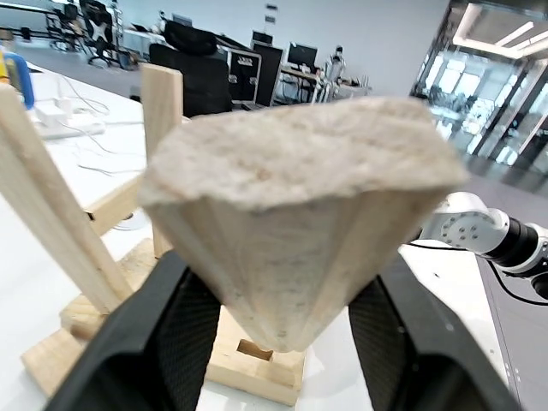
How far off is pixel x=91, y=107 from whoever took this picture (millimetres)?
807 millimetres

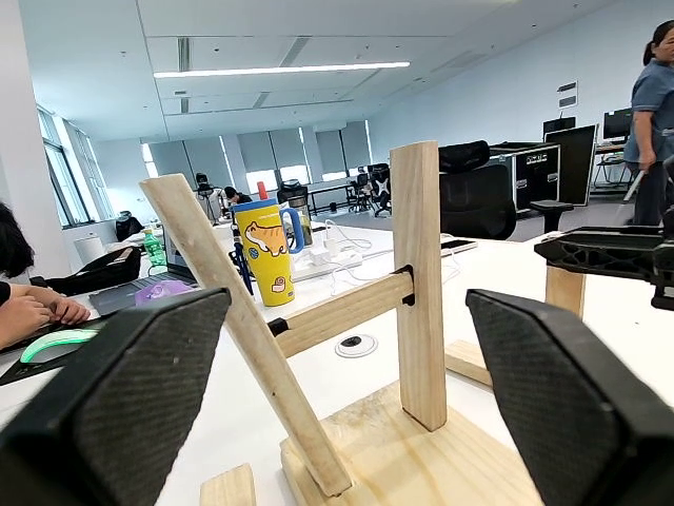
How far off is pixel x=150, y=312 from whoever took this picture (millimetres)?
65 millimetres

